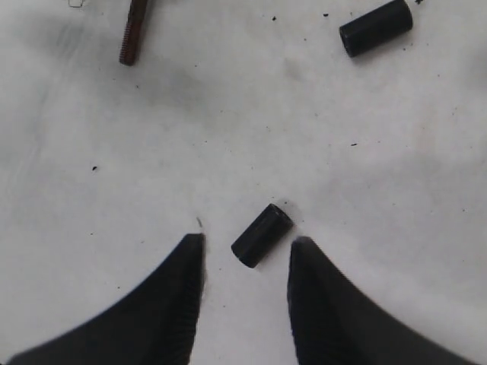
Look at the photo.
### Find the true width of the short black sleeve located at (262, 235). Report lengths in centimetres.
approximately 1.7 centimetres

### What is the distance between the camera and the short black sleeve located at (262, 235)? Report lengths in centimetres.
approximately 20.1 centimetres

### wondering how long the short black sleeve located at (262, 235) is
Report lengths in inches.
approximately 1.4 inches

